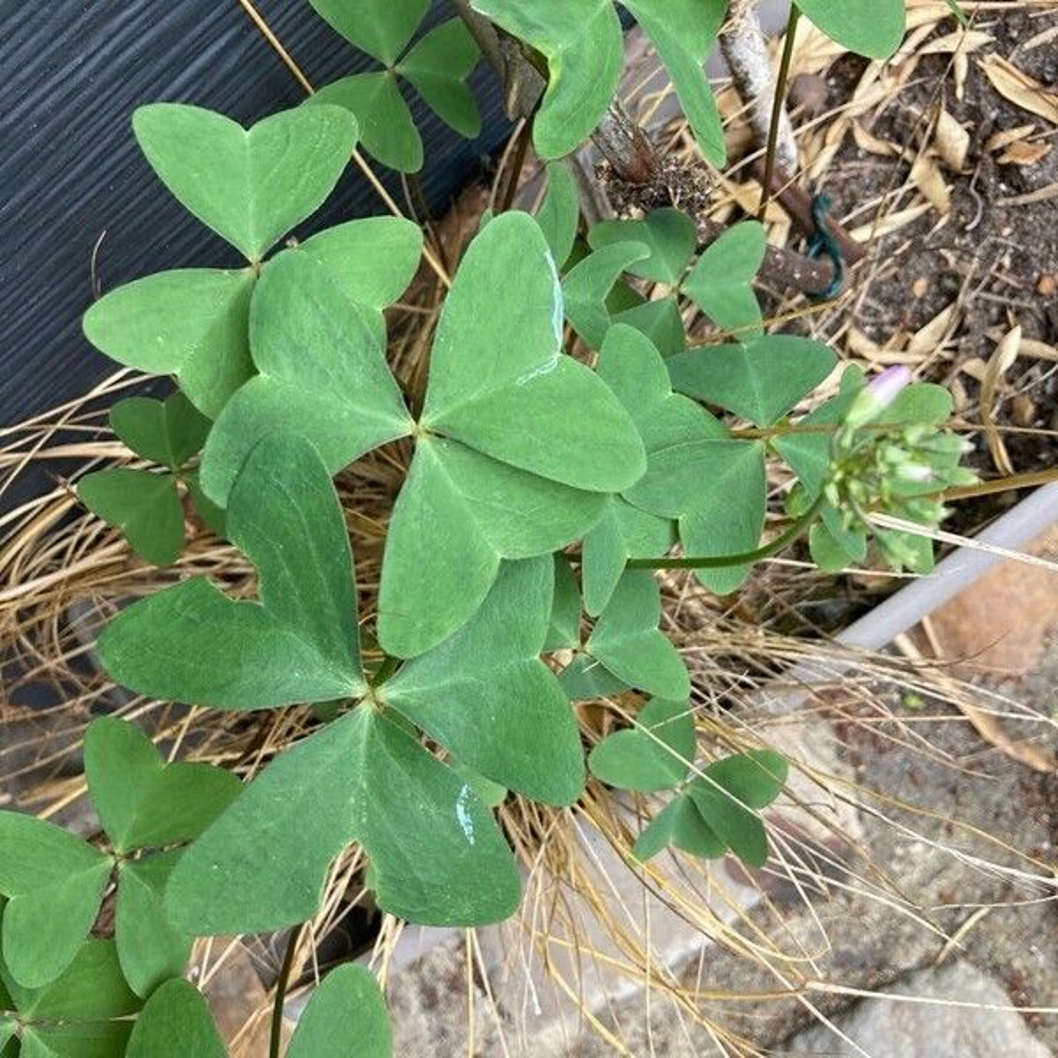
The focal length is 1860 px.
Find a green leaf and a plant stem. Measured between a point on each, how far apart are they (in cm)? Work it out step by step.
Green leaf: at (503, 425), depth ≈ 36.6 cm
Plant stem: at (737, 558), depth ≈ 37.9 cm
Difference across the image ≈ 5.5 cm
Depth difference = 37.9 - 36.6 = 1.3 cm
Distance = √(difference across the image² + depth difference²) = √(5.5² + 1.3²) = 5.7 cm
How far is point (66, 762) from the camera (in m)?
0.549
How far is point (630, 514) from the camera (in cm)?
40.9
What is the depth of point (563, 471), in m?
0.362
